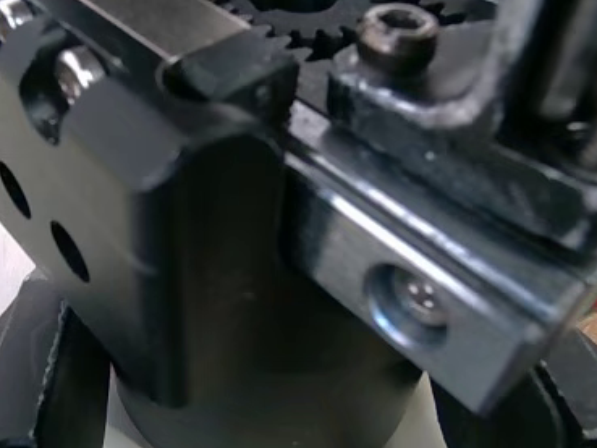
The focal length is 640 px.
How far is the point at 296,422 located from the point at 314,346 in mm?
16

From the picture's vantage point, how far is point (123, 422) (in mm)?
82

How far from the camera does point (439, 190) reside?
5.5 centimetres

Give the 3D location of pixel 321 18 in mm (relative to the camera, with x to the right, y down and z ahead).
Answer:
(2, -20, 62)

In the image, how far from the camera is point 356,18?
62 mm

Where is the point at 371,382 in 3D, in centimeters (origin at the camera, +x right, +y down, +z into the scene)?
(0.9, 1.9, 7.8)

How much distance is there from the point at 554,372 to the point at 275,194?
35 millimetres

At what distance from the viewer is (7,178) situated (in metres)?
0.06

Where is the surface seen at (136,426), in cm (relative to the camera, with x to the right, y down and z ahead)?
(-2.1, 2.7, 8.2)

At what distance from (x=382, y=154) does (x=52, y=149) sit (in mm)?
29

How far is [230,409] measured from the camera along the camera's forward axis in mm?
73

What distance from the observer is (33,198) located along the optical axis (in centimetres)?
6.0

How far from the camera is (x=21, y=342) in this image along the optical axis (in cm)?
6.4

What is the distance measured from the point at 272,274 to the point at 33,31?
1.23 inches

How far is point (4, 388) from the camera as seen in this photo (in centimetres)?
6.0

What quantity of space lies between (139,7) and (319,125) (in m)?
0.02

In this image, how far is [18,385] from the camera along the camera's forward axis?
0.06 metres
